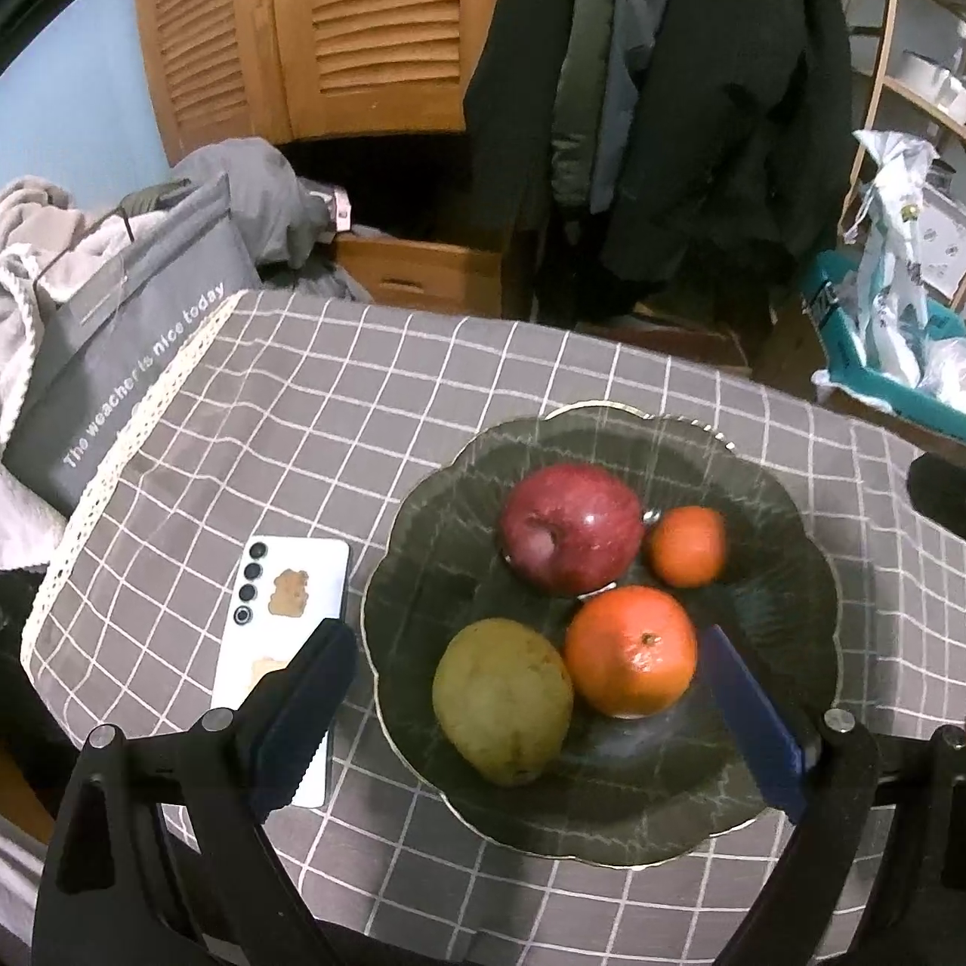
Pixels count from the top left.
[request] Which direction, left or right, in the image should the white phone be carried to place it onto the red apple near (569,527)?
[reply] right
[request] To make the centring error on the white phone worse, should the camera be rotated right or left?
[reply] right
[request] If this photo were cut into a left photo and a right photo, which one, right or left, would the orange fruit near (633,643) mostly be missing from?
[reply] left
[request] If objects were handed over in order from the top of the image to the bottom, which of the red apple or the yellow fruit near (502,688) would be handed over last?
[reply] the yellow fruit
